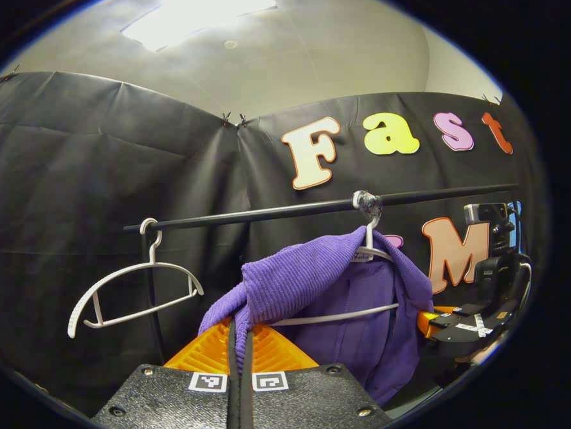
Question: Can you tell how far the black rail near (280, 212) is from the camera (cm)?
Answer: 28.5 cm

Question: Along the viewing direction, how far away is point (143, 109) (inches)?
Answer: 20.1 in

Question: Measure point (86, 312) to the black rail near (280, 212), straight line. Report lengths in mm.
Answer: 549 mm

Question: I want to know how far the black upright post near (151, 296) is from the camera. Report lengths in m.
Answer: 0.276 m

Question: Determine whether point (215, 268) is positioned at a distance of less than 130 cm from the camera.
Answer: yes

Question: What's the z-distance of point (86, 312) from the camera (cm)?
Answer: 27.0 cm

